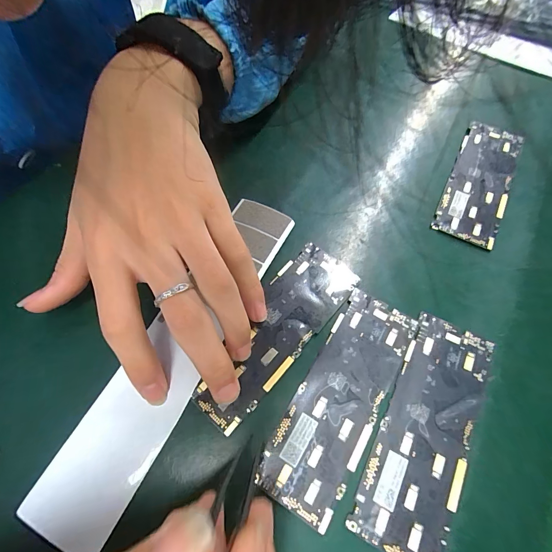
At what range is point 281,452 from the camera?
16.4cm

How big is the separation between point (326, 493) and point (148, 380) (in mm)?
109

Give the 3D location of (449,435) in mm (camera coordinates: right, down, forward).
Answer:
(93, 86, 166)

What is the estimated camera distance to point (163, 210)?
0.156 m

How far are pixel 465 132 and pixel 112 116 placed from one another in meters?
0.276

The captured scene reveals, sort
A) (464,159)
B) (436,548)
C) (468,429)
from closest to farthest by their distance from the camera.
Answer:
(436,548), (468,429), (464,159)

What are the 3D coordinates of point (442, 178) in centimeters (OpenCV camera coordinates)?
(13.4, -7.8, 24.8)

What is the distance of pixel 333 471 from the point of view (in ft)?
0.525

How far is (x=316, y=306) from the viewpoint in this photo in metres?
0.198

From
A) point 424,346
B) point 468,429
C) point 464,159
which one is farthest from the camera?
point 464,159

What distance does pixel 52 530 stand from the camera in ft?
0.482

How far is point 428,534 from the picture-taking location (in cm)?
14.8

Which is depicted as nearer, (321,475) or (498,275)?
(321,475)

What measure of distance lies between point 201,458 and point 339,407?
0.079 metres

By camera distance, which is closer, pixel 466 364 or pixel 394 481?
pixel 394 481

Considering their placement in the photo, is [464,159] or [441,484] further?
[464,159]

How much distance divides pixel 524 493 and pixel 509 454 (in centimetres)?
1.7

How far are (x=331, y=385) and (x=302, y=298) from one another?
0.055 meters

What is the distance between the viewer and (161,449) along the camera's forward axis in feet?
0.539

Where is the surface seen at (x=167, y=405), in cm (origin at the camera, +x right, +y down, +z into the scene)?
(-6.1, 7.3, 17.3)

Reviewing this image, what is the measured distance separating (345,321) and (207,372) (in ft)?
0.295

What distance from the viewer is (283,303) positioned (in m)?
0.199

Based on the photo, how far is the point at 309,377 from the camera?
0.181 metres
